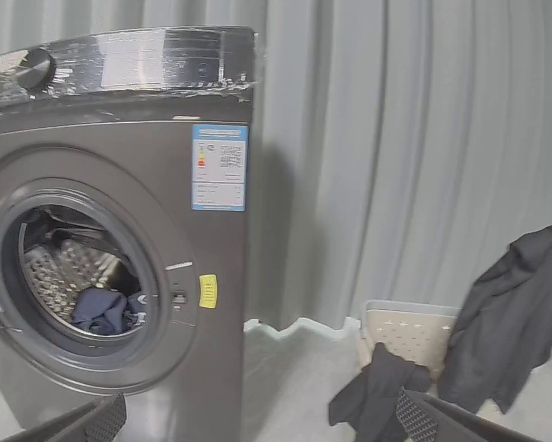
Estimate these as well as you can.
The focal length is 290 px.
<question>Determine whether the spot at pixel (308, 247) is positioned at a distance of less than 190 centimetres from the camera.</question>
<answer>yes</answer>
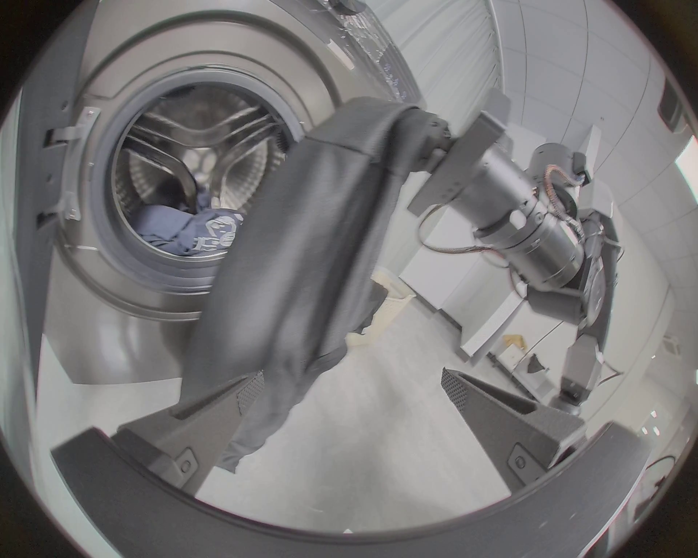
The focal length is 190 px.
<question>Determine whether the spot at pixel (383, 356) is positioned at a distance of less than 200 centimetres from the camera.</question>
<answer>yes</answer>
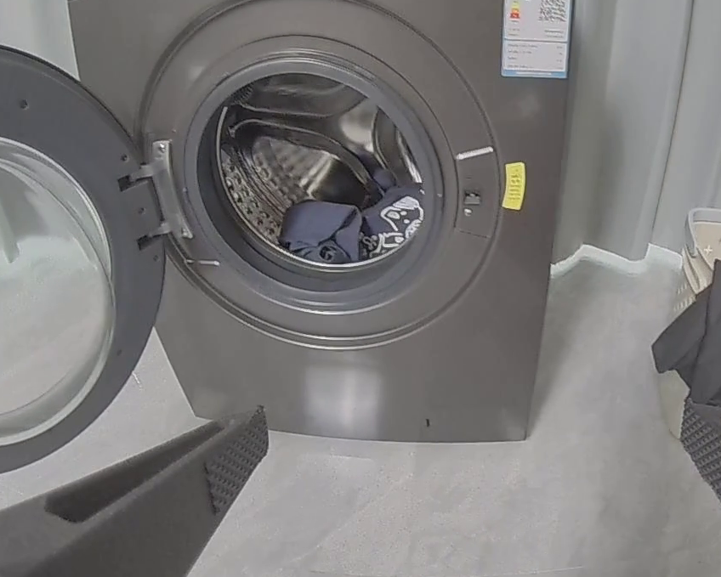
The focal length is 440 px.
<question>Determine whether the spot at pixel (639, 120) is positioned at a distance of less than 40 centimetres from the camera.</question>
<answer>no</answer>
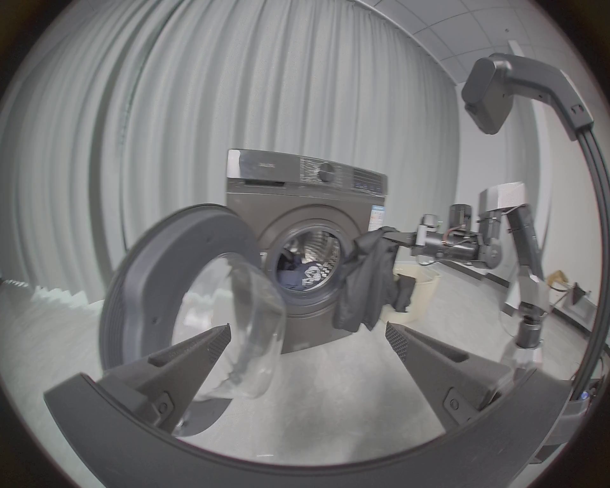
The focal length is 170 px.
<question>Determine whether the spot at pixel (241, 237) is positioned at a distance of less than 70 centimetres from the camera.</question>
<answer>yes</answer>
